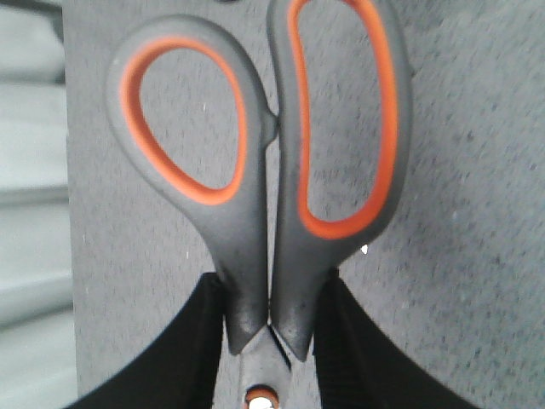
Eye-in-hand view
Along the optical axis, what's the offset from the point at (153,179) to the point at (167,85) in centimeters? Answer: 34.3
How far from the camera would you say the point at (290,315) is in centimeters? Answer: 11.7
Can you tell how far the point at (64,176) is from the camera in centimeters? Answer: 54.1
From the viewpoint of this shot, is the point at (342,349) under 14cm away? Write 1 for yes and 0 for no. Answer: 1
depth of the point at (388,178)
(in centimeters) Answer: 10.9
What's the depth to the point at (117,148) in centimeters? Answer: 49.2
Compute the norm of the vector from the point at (153,179) to the point at (290,315). (in centimeters) Answer: 5.3
